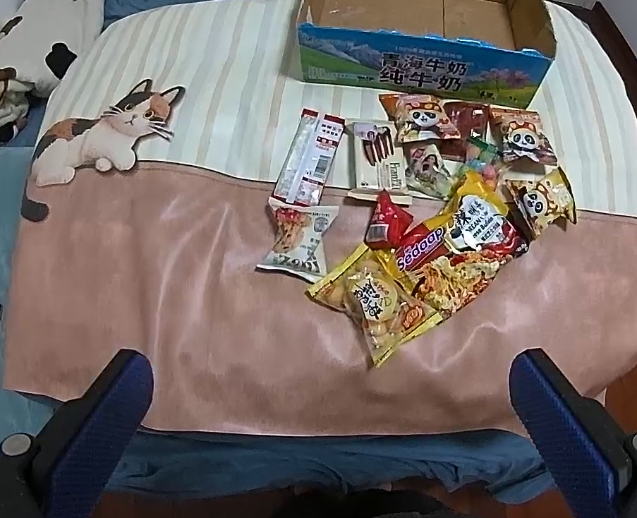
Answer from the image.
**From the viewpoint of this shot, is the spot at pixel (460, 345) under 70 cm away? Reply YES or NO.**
YES

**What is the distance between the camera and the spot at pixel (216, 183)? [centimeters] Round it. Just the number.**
50

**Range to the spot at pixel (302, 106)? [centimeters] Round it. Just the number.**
55

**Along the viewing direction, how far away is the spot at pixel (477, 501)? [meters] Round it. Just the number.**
0.95

